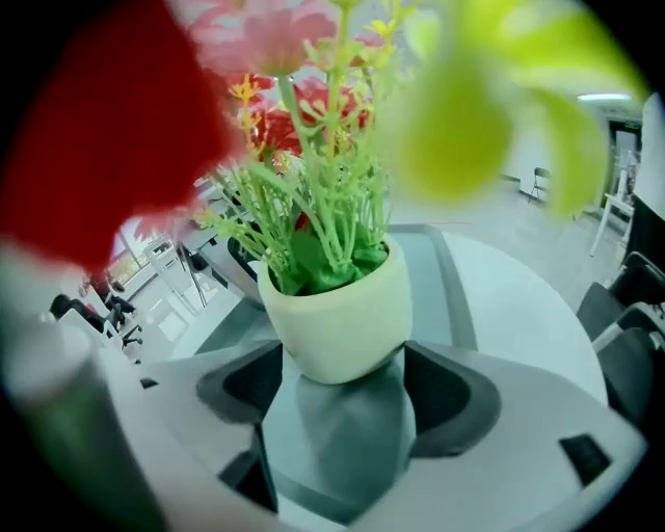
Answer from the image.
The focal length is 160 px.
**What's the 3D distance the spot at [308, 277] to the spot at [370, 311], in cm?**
3.4 cm.

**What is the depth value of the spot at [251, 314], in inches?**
7.2 in.

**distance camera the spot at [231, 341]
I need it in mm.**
157 mm.

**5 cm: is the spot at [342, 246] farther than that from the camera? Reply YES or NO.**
YES.

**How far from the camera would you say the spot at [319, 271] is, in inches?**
3.0 in.

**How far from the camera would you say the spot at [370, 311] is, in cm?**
7.1 cm.

